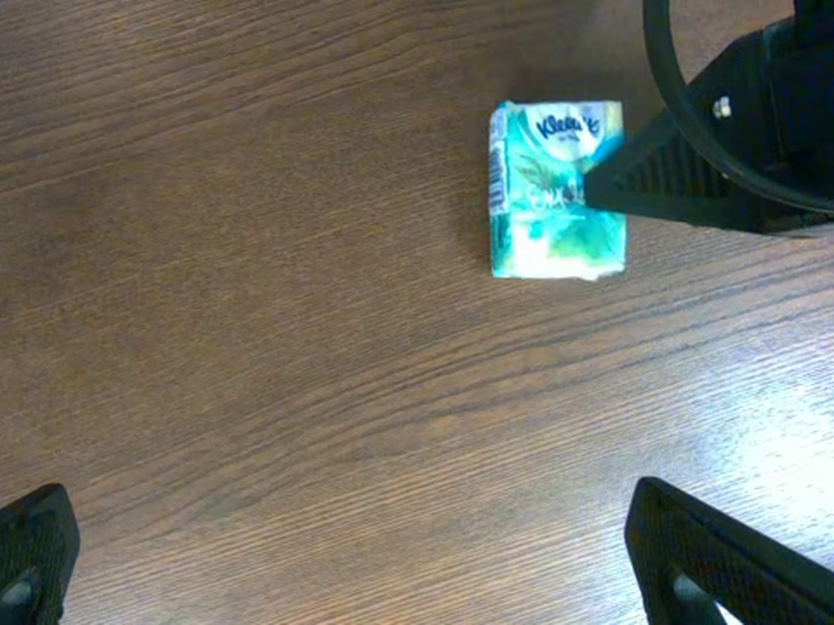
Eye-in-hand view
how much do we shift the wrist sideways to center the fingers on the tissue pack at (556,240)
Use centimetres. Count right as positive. +8.7
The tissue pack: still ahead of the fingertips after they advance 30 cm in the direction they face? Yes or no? No
